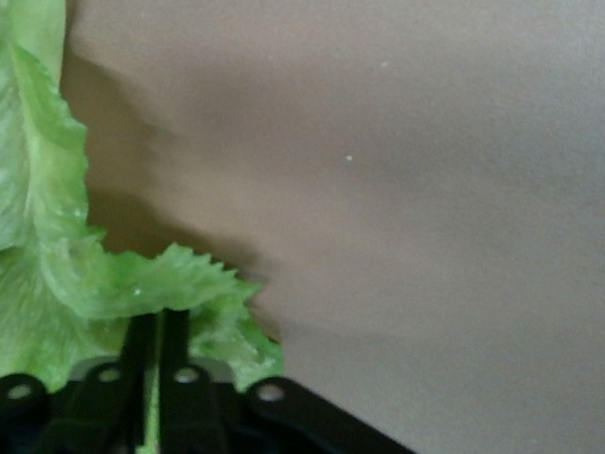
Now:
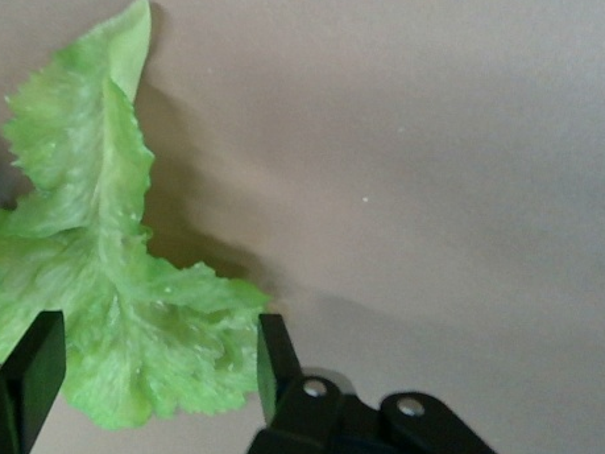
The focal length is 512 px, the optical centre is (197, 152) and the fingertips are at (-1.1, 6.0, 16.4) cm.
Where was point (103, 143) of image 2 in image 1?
[26, 133]
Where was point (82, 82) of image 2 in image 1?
out of view
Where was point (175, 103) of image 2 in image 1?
[112, 75]
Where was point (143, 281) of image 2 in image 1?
[106, 290]
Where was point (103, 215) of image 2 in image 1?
[40, 224]
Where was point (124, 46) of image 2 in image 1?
[34, 10]
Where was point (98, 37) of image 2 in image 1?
[4, 5]
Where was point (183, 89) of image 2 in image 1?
[120, 59]
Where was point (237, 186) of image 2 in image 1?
[201, 168]
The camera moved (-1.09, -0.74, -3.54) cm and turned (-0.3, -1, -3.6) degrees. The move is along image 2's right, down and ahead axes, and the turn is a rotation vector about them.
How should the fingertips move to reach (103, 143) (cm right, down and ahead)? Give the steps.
Same point in image 1: (26, 133)
Lens distortion: small
Corrected for the turn = (26, 133) rotated by (0.3, 1, 3.6) degrees = (37, 120)
Parallax in x = 37 - 103 = -66 px
Pixels from centre = 37 - 197 = -160 px
Depth = (focal length * move right - pixels from centre * move ahead) / parallax = (512 * (-1.09) - (-160) * (-3.54)) / (-66) = (-558.08 - 566.4) / (-66) = -1124.48 / (-66) = 17.0 cm
Right of the camera = (x - centre x) * depth / focal length = (103 - 197) * 17.0 / 512 = -3.1 cm
Down from the camera = (y - centre y) * depth / focal length = (143 - 152) * 17.0 / 512 = -0.3 cm
Offset = (right, down, depth) - fingertips = (-3.1, -0.3, 17.0) - (-1.1, 6.0, 16.4) = (-2.0, -6.3, 0.6) cm
Between the fingers? no
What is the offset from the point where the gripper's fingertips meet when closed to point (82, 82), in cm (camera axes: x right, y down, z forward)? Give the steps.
Same point in image 1: out of view, so can't triangulate
Depth by eye: about 15.8 cm
Right of the camera = (x - centre x) * depth / focal length = (82 - 197) * 15.8 / 512 = -3.5 cm
Down from the camera = (y - centre y) * depth / focal length = (82 - 152) * 15.8 / 512 = -2.2 cm
Offset = (right, down, depth) - fingertips = (-3.5, -2.2, 15.8) - (-1.1, 6.0, 16.4) = (-2.4, -8.2, -0.6) cm
Between the fingers? no
